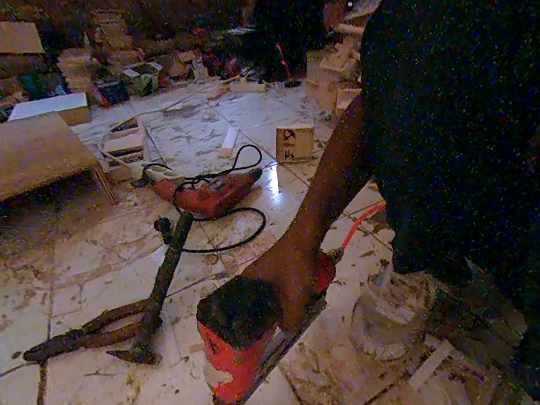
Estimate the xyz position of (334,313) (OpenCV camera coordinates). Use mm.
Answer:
(110, 190, 493)

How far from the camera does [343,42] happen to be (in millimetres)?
929

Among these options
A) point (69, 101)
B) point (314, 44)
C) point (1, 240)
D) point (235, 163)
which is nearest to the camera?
point (1, 240)

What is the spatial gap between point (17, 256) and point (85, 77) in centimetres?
79.1

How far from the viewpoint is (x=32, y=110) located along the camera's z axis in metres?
1.093

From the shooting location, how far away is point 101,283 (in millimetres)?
531

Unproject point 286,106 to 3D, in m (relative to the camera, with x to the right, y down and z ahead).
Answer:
(0.070, -0.407, 1.227)

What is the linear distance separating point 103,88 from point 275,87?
29.41 inches

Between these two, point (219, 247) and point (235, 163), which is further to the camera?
point (235, 163)

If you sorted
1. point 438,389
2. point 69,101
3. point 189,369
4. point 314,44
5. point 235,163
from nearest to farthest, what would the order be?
point 438,389, point 189,369, point 235,163, point 314,44, point 69,101

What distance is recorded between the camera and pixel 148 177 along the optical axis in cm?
69.7

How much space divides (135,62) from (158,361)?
1.133 meters

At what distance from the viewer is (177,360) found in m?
0.420

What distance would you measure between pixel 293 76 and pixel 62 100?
1.002 m

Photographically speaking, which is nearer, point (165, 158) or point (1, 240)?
point (1, 240)

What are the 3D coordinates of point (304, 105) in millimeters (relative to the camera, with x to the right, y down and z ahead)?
(137, -387, 1148)

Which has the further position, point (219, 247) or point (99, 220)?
point (99, 220)

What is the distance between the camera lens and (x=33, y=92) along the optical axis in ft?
3.254

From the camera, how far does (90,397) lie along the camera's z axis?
1.280 feet

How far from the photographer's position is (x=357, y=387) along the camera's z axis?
15.06 inches

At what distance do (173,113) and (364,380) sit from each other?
1.063 meters

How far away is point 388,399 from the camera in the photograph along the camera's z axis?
14.52 inches

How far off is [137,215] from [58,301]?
9.12 inches
